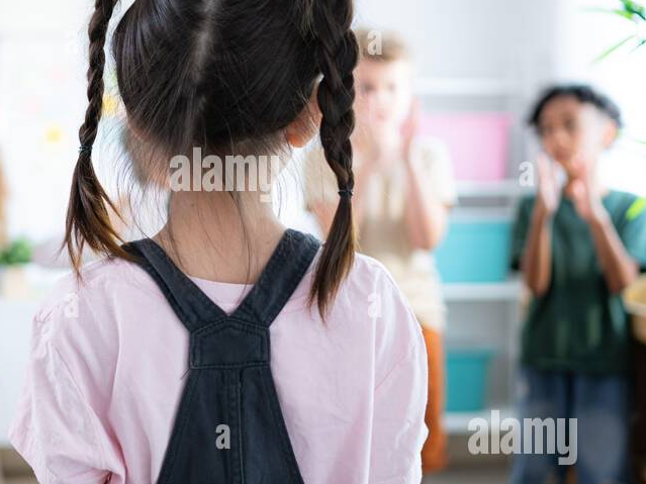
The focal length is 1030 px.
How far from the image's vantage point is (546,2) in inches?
159

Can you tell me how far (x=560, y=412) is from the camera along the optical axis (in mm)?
2487

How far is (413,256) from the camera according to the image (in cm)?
258

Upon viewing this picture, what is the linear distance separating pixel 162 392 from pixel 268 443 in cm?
10

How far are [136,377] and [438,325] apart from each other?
1.76 metres

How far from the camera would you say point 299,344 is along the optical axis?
84 cm

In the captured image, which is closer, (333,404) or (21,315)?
(333,404)

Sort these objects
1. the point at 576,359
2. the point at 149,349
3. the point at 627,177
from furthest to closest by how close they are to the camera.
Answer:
the point at 627,177 > the point at 576,359 > the point at 149,349

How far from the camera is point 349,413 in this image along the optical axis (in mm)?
843

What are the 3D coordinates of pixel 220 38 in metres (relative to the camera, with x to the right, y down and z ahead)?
(-0.08, -0.17, 0.84)

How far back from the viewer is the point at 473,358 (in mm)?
3884

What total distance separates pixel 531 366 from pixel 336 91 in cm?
176

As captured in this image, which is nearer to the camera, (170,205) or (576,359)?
(170,205)

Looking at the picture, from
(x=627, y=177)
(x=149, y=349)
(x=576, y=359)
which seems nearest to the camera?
(x=149, y=349)

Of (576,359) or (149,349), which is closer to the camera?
(149,349)

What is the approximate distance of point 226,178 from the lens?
863mm

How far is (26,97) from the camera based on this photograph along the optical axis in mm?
3947

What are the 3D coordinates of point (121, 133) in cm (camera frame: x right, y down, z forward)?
(-18, -10, 92)

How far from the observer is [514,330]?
418 cm

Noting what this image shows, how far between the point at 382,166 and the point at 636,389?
2.78 ft

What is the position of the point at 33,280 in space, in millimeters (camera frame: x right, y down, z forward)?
(-1080, 144, 3773)

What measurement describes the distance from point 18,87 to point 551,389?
244cm

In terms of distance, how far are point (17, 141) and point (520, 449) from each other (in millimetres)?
2361
